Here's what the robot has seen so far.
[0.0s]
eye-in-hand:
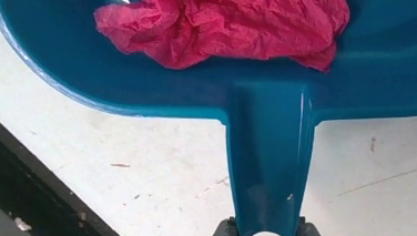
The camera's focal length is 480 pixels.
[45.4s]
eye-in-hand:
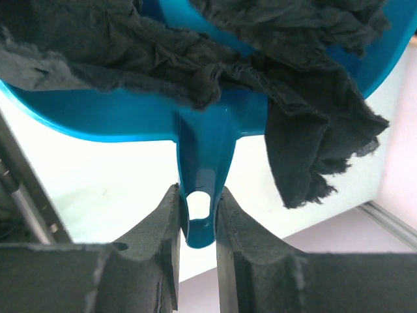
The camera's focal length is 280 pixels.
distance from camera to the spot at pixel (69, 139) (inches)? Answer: 15.4
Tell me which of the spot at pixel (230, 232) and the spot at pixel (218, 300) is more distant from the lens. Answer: spot at pixel (218, 300)
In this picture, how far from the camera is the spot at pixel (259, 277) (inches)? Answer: 1.8
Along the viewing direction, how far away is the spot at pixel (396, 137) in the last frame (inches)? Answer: 24.5
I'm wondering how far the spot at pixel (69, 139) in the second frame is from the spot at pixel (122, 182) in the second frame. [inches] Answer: 4.2
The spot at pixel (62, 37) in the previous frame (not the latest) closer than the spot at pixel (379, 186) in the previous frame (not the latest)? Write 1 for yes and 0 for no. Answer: 1
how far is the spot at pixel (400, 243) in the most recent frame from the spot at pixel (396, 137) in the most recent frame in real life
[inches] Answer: 9.9
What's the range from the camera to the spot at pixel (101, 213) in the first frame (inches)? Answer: 8.0
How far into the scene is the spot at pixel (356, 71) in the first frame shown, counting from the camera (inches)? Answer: 4.9
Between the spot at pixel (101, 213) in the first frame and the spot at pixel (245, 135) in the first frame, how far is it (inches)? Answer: 4.0
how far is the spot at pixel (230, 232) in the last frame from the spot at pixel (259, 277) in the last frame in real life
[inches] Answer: 1.6
